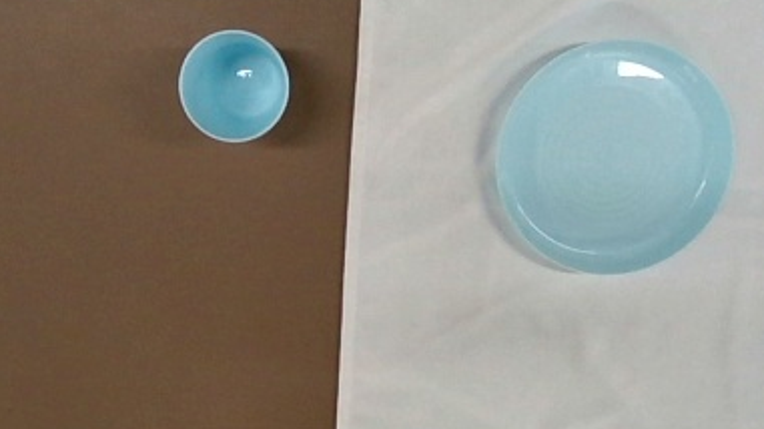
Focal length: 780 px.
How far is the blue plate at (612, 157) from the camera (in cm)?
60.6
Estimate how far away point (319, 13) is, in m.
0.606
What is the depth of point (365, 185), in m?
0.630
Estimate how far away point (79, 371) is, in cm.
66.9
